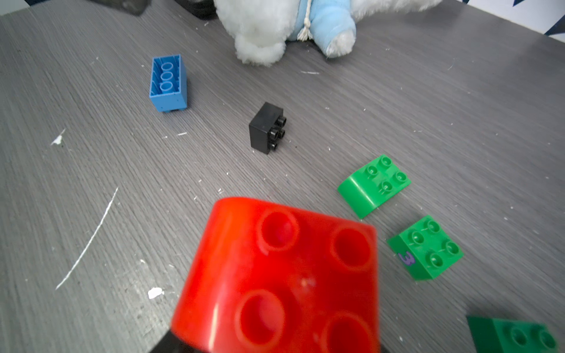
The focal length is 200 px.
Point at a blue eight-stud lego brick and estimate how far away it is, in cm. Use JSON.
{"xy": [167, 90], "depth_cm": 21.0}
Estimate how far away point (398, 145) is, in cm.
20.3
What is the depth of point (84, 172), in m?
0.19
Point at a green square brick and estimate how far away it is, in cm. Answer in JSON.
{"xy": [379, 180], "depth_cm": 16.1}
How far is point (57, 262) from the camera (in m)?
0.15
